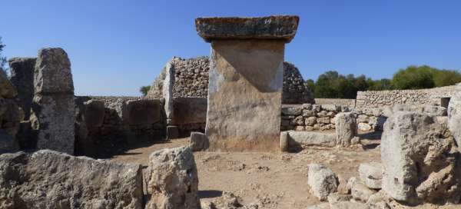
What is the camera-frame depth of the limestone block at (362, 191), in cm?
390.0
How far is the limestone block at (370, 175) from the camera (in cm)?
391.4
